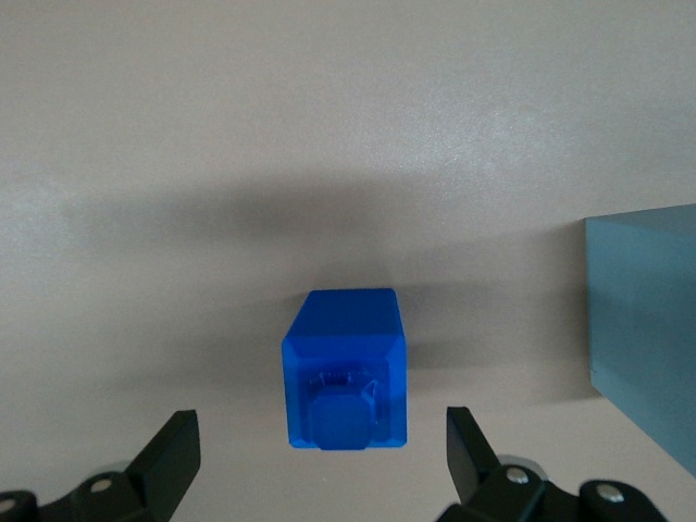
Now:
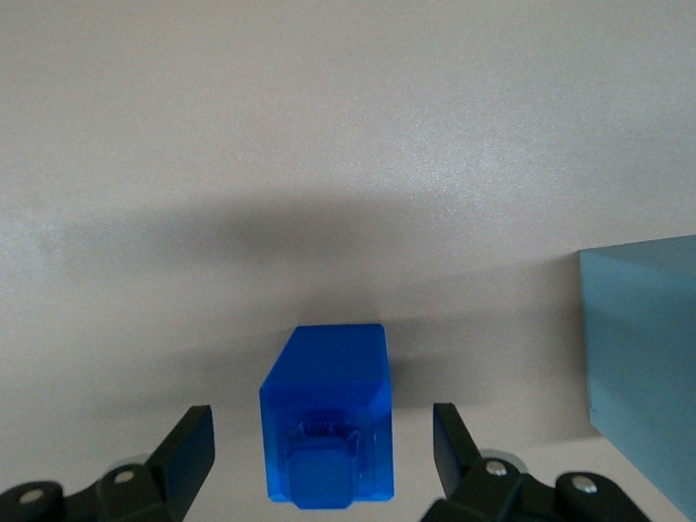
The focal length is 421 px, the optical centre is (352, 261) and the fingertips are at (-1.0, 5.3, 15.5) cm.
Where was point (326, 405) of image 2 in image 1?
[345, 357]
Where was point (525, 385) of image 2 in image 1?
[530, 347]
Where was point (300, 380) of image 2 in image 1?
[320, 334]
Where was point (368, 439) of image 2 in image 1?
[383, 389]
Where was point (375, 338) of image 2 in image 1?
[388, 300]
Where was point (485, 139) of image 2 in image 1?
[496, 108]
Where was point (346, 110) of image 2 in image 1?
[361, 79]
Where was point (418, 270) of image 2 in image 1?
[428, 236]
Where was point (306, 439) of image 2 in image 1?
[326, 388]
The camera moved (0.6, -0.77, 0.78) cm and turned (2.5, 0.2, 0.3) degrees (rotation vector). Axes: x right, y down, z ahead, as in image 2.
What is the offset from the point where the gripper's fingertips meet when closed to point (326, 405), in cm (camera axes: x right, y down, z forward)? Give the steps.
Same point in image 1: (345, 357)
Lens distortion: small
Without the rotation = (345, 357) rotated by (-2.5, -0.2, -0.3) degrees = (344, 377)
Disparity in y = 377 - 405 = -28 px
Pixels from centre = 377 - 261 = 116 px
Depth = (focal length * move down - pixels from centre * move ahead) / disparity = (421 * (-0.77) - 116 * 0.78) / (-28) = (-324.17 - 90.48) / (-28) = -414.65 / (-28) = 14.8 cm
Right of the camera = (x - centre x) * depth / focal length = (326 - 352) * 14.8 / 421 = -0.9 cm
Down from the camera = (y - centre y) * depth / focal length = (405 - 261) * 14.8 / 421 = 5.1 cm
From the fingertips = (right, down, depth) - fingertips = (-0.9, 5.1, 14.8) - (-1.0, 5.3, 15.5) = (0.1, -0.2, -0.7) cm
Between the fingers? yes
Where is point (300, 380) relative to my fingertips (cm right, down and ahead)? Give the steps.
Same point in image 1: (320, 334)
Lens distortion: small
Without the rotation = (320, 334) rotated by (-2.5, -0.2, -0.3) degrees = (319, 353)
Disparity in y = 353 - 380 = -27 px
Pixels from centre = 353 - 261 = 92 px
Depth = (focal length * move down - pixels from centre * move ahead) / disparity = (421 * (-0.77) - 92 * 0.78) / (-27) = (-324.17 - 71.76) / (-27) = -395.93 / (-27) = 14.7 cm
Right of the camera = (x - centre x) * depth / focal length = (300 - 352) * 14.7 / 421 = -1.8 cm
Down from the camera = (y - centre y) * depth / focal length = (380 - 261) * 14.7 / 421 = 4.2 cm
From the fingertips = (right, down, depth) - fingertips = (-1.8, 4.2, 14.7) - (-1.0, 5.3, 15.5) = (-0.8, -1.1, -0.8) cm
Between the fingers? maybe
